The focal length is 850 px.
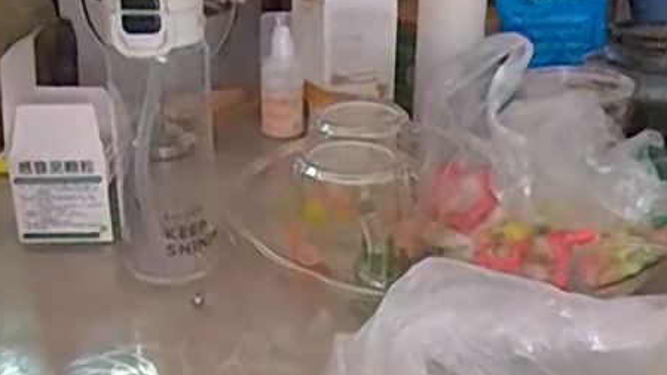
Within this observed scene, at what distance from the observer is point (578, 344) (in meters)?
0.380

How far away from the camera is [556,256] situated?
23.03 inches

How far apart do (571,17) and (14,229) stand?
2.183ft

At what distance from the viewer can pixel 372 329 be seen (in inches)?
14.21

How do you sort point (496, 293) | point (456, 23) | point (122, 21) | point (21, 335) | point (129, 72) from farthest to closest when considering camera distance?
point (456, 23) > point (21, 335) > point (129, 72) > point (122, 21) > point (496, 293)

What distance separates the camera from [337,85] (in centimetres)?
90.8

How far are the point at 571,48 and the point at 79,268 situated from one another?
62.6 centimetres

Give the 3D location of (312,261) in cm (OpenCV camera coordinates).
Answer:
(-1.5, 5.3, 60.6)

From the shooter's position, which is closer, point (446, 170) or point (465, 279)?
point (465, 279)

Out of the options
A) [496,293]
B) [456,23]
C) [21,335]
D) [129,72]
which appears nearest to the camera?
[496,293]

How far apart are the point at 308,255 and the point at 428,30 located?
35.6 cm

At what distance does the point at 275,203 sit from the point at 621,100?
1.023 ft

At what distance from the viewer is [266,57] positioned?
92.9 centimetres

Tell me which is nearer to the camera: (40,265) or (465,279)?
(465,279)

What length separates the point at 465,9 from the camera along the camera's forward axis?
2.815 ft

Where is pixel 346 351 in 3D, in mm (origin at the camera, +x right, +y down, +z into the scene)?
(6, 69, 358)

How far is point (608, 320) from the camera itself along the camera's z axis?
0.390 m

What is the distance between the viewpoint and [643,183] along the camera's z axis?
0.521 meters

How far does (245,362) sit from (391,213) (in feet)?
0.502

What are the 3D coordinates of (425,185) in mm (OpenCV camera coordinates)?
(68, -2, 632)

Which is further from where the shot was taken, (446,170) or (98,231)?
(98,231)

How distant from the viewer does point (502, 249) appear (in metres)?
0.597

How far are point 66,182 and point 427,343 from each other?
0.411 m
